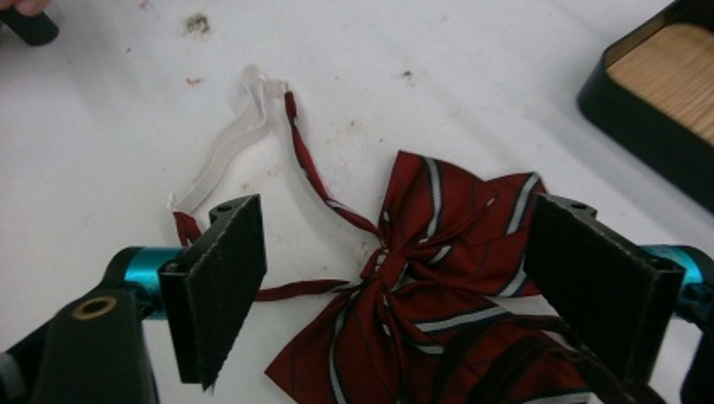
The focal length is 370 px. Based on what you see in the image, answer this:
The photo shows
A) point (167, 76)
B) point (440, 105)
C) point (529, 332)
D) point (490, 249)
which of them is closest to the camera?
point (529, 332)

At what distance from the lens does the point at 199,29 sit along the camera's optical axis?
256 millimetres

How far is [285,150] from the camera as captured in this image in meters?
0.21

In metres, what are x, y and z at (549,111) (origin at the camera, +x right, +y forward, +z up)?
(0.109, 0.205, 0.050)

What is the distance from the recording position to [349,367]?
0.476 ft

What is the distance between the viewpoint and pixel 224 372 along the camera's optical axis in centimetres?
15.7

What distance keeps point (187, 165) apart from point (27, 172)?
0.10 metres

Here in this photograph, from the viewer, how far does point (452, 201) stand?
0.17 metres

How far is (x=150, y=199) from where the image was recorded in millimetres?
197

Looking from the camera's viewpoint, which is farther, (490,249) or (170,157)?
(170,157)

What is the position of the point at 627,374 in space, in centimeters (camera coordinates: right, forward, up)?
(5.2, 6.9, -3.3)

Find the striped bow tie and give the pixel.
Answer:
(438,278)

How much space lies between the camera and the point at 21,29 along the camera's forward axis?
0.25 meters

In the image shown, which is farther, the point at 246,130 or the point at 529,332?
the point at 246,130

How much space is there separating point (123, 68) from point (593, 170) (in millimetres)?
293

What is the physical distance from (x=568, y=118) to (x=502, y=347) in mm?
133

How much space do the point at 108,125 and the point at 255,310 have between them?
15.3 centimetres

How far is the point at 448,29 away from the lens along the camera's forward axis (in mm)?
239
